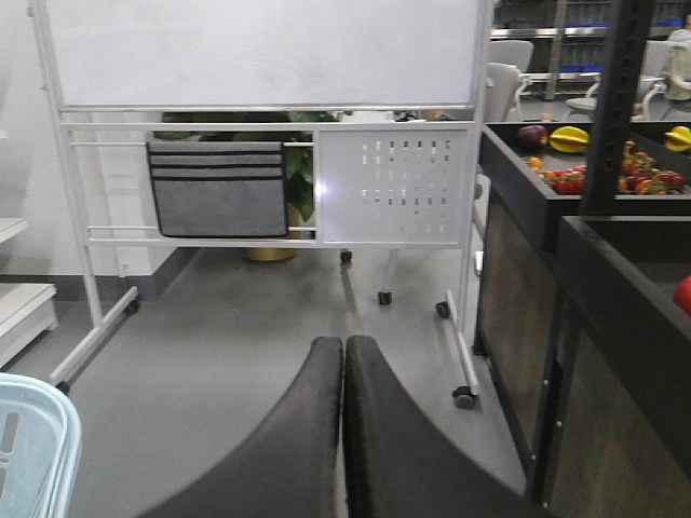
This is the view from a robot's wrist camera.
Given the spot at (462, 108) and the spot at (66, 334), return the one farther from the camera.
The spot at (66, 334).
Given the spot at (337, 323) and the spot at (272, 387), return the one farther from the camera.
The spot at (337, 323).
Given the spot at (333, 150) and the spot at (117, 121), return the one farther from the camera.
The spot at (117, 121).
